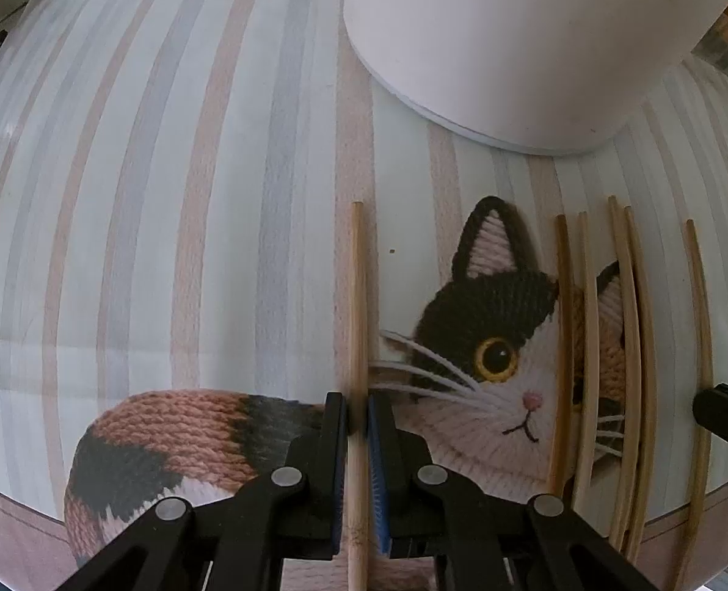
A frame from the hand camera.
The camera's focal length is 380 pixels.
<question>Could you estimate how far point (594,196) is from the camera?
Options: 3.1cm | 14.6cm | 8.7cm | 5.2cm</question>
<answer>14.6cm</answer>
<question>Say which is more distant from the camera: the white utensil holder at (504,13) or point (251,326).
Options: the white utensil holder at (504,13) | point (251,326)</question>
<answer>point (251,326)</answer>
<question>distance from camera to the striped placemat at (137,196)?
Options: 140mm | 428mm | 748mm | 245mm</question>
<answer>140mm</answer>
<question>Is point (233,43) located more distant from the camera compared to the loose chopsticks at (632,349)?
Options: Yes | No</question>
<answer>Yes</answer>
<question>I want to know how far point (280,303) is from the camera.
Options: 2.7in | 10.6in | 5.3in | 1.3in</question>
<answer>5.3in</answer>
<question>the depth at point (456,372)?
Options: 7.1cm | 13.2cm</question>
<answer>13.2cm</answer>
